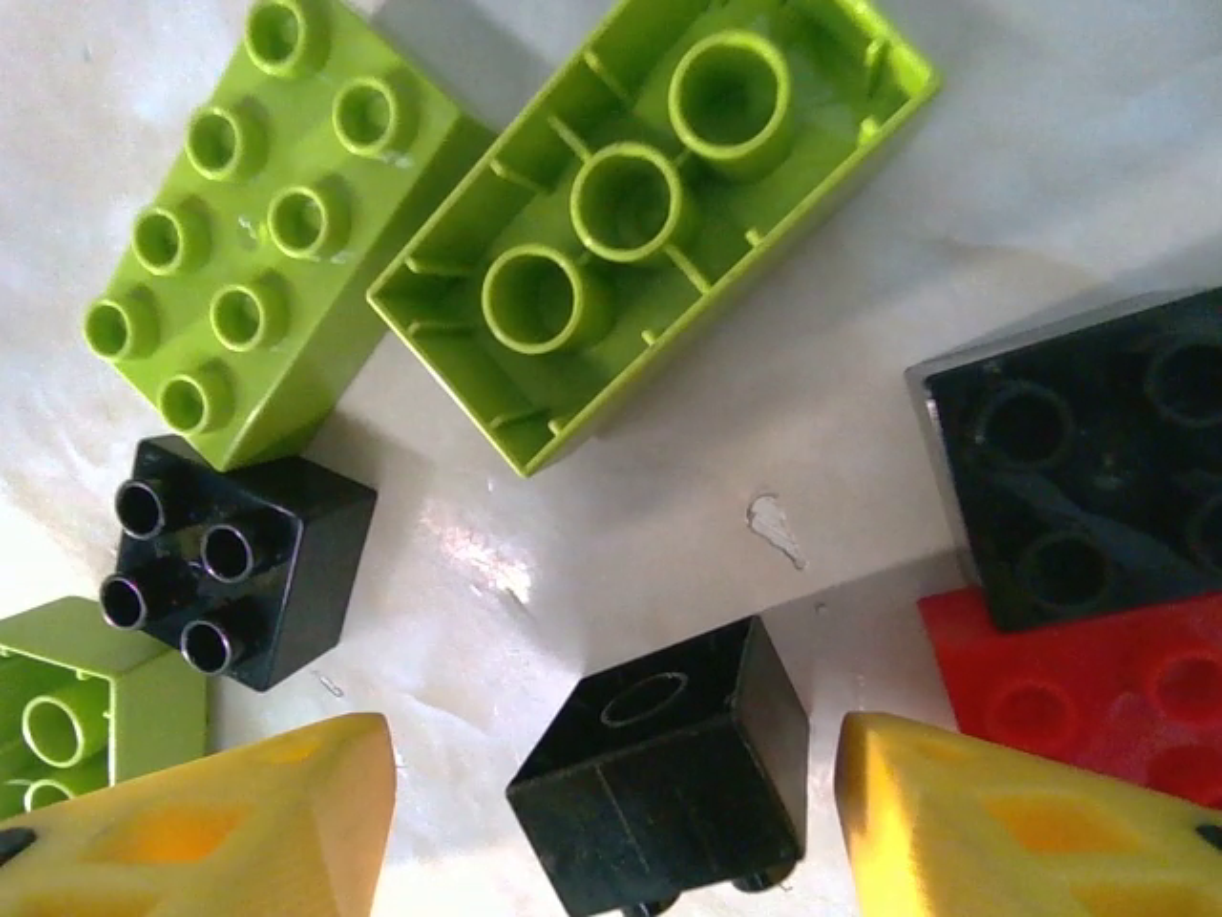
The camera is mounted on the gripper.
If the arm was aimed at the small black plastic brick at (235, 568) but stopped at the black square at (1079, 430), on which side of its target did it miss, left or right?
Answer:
Right
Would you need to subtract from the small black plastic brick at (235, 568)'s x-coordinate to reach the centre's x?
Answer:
No
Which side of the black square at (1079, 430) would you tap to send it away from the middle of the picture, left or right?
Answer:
Left
